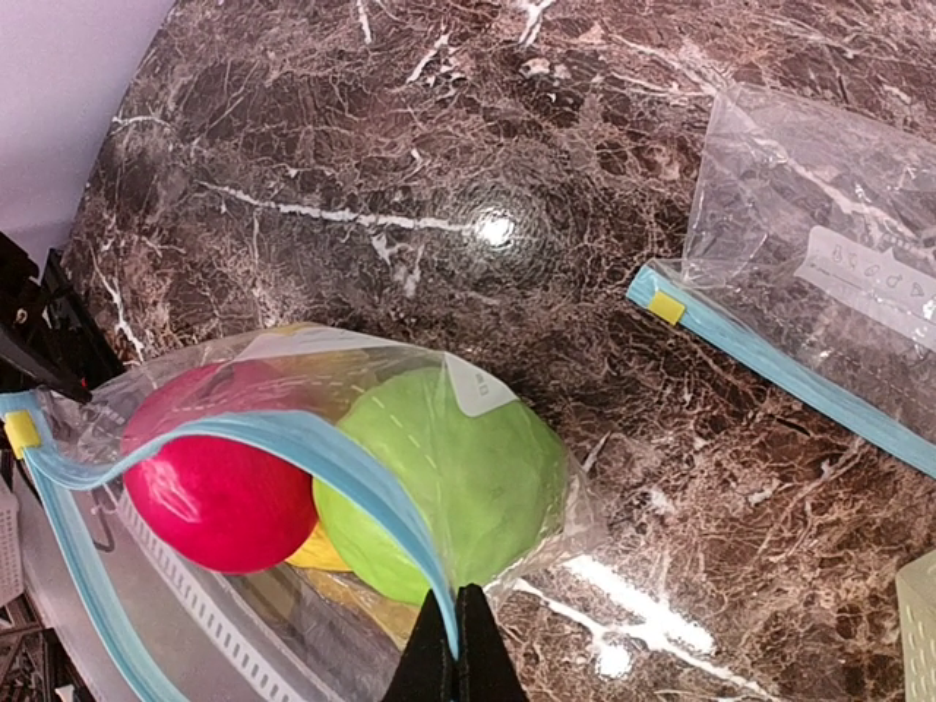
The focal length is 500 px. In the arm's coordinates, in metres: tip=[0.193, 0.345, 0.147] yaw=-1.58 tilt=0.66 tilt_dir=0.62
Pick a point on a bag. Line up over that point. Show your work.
Bag: at (261, 497)
Where the gripper would land: (517, 549)
Gap right in the picture: about -0.077 m
Gap up in the picture: about 0.010 m
Picture right, in the arm's axes = (cos(yaw), sin(yaw)) = (cos(-1.58), sin(-1.58)) = (-0.009, -1.000)
Picture up, in the arm's axes = (-sin(yaw), cos(yaw)) = (1.000, -0.009)
Move = gap right * picture right + gap up * picture up = -0.077 * (-0.009, -1.000) + 0.010 * (1.000, -0.009) = (0.011, 0.077) m
New position = tip + move = (0.193, 0.345) + (0.011, 0.077) = (0.204, 0.422) m
Distance to move = sqrt(0.011^2 + 0.077^2) = 0.078 m
Lined up already (within 0.02 m)? 0.078 >= 0.02, so no
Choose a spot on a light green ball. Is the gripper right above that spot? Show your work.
Light green ball: at (483, 476)
Where the gripper would land: (517, 549)
Gap right in the picture: about -0.007 m
Gap up in the picture: about 0.022 m
Picture right, in the arm's axes = (cos(yaw), sin(yaw)) = (cos(-1.58), sin(-1.58)) = (-0.009, -1.000)
Picture up, in the arm's axes = (-sin(yaw), cos(yaw)) = (1.000, -0.009)
Move = gap right * picture right + gap up * picture up = -0.007 * (-0.009, -1.000) + 0.022 * (1.000, -0.009) = (0.022, 0.007) m
New position = tip + move = (0.193, 0.345) + (0.022, 0.007) = (0.215, 0.352) m
Distance to move = sqrt(0.022^2 + 0.007^2) = 0.023 m
Lined up (within 0.02 m)? 0.023 >= 0.02, so no
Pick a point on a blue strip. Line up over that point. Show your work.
Blue strip: at (723, 332)
Where the gripper would land: (517, 549)
Gap right in the picture: about 0.063 m
Gap up in the picture: about 0.066 m
Picture right, in the arm's axes = (cos(yaw), sin(yaw)) = (cos(-1.58), sin(-1.58)) = (-0.009, -1.000)
Picture up, in the arm's axes = (-sin(yaw), cos(yaw)) = (1.000, -0.009)
Move = gap right * picture right + gap up * picture up = 0.063 * (-0.009, -1.000) + 0.066 * (1.000, -0.009) = (0.065, -0.064) m
New position = tip + move = (0.193, 0.345) + (0.065, -0.064) = (0.258, 0.281) m
Distance to move = sqrt(0.065^2 + (-0.064)^2) = 0.091 m
Lined up already (within 0.02 m)? 0.091 >= 0.02, so no
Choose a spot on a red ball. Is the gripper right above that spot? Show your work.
Red ball: at (223, 500)
Where the gripper would land: (517, 549)
Gap right in the picture: about -0.084 m
Gap up in the picture: about 0.009 m
Picture right, in the arm's axes = (cos(yaw), sin(yaw)) = (cos(-1.58), sin(-1.58)) = (-0.009, -1.000)
Picture up, in the arm's axes = (-sin(yaw), cos(yaw)) = (1.000, -0.009)
Move = gap right * picture right + gap up * picture up = -0.084 * (-0.009, -1.000) + 0.009 * (1.000, -0.009) = (0.010, 0.084) m
New position = tip + move = (0.193, 0.345) + (0.010, 0.084) = (0.203, 0.429) m
Distance to move = sqrt(0.010^2 + 0.084^2) = 0.085 m
Lined up (within 0.02 m)? 0.085 >= 0.02, so no
